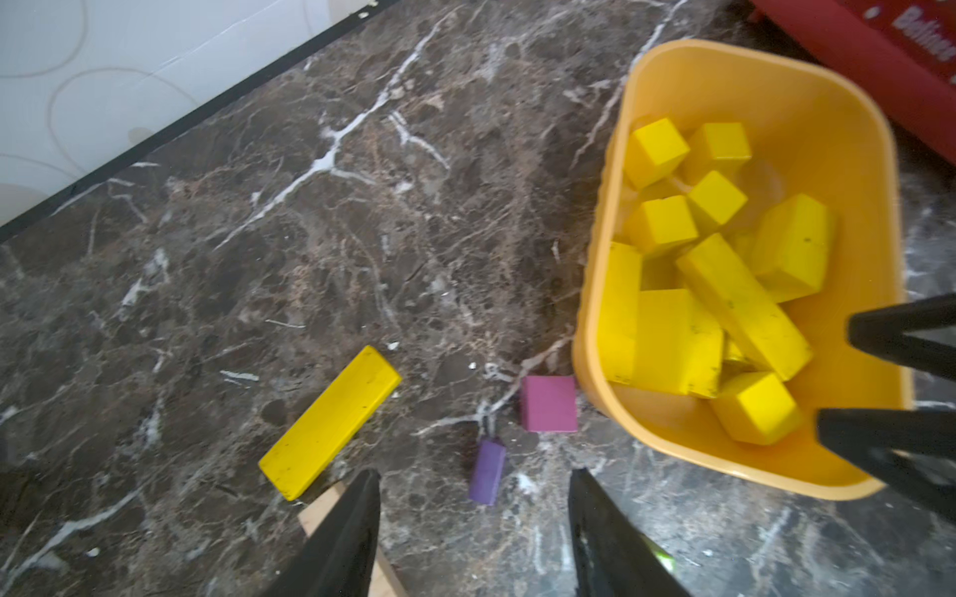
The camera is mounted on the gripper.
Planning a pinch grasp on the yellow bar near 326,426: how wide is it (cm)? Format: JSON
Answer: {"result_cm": 3.1}
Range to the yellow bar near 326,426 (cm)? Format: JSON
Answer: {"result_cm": 20.5}
